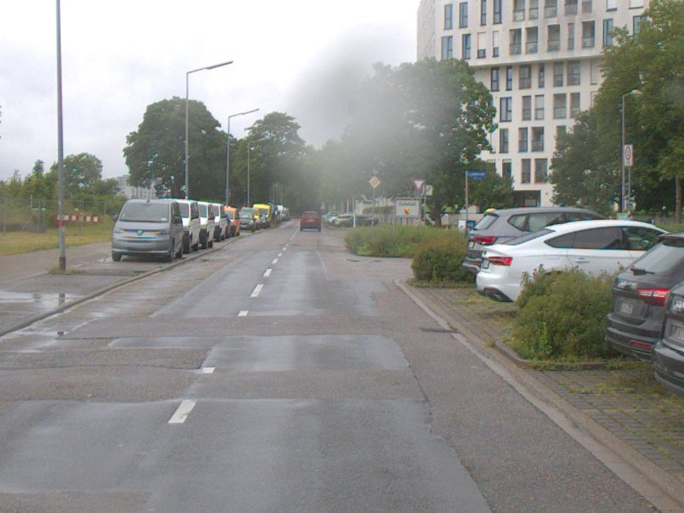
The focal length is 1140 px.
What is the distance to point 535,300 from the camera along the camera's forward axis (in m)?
12.7

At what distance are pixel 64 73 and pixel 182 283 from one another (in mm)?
7300

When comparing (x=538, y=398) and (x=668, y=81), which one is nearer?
(x=538, y=398)

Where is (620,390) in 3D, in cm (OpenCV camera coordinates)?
(245, 112, 1012)

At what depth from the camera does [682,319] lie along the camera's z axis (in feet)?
27.4

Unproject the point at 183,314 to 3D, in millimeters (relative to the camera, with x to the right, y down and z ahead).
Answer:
(-2393, 824, 17278)

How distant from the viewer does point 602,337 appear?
12148 millimetres

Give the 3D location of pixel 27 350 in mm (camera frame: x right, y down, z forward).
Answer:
(-3556, 1007, 12977)

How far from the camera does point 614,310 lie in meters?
11.9

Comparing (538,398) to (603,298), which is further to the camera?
(603,298)

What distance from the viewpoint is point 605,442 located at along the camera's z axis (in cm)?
795

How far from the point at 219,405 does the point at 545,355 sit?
14.4ft

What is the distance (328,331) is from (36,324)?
4360 millimetres

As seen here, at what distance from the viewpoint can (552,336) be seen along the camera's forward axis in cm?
1234

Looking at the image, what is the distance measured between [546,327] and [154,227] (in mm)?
24842

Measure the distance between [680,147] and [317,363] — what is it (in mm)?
69004

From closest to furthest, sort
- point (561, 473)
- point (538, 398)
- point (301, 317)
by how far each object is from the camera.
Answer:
point (561, 473)
point (538, 398)
point (301, 317)

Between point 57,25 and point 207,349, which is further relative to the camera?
point 57,25

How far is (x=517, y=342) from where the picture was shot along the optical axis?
43.1ft

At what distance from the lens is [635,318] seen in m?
10.4

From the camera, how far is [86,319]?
16813mm

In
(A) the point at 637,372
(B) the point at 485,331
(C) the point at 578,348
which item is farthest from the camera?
(B) the point at 485,331

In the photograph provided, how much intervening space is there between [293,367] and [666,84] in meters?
70.8
